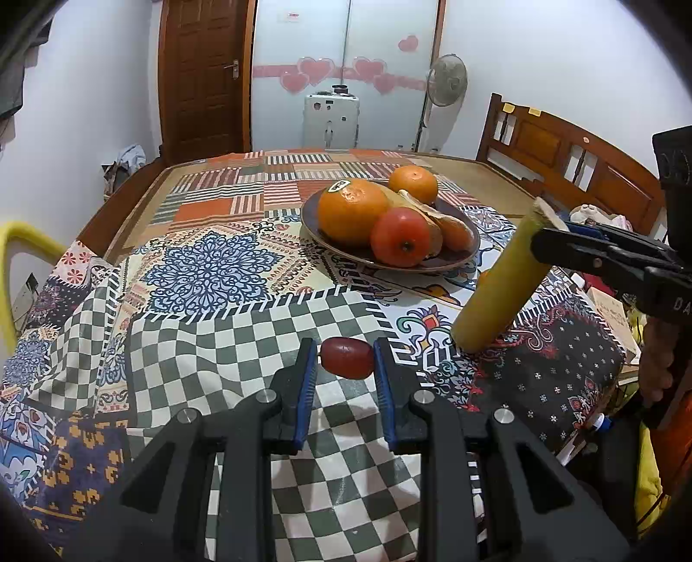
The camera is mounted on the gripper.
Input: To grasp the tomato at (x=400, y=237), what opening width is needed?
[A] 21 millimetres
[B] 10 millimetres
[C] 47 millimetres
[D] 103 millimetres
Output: [C] 47 millimetres
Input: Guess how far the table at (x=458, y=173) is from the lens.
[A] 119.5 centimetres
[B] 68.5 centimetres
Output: [A] 119.5 centimetres
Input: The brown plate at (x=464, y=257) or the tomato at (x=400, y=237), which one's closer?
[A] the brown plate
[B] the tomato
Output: [B] the tomato
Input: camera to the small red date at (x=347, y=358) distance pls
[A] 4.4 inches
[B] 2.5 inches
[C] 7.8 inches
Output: [A] 4.4 inches
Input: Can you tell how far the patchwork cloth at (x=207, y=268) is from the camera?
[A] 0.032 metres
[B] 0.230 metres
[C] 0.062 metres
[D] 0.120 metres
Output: [B] 0.230 metres
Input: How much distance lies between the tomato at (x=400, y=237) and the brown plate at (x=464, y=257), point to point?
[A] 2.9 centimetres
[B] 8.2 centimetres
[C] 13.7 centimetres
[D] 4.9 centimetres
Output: [B] 8.2 centimetres
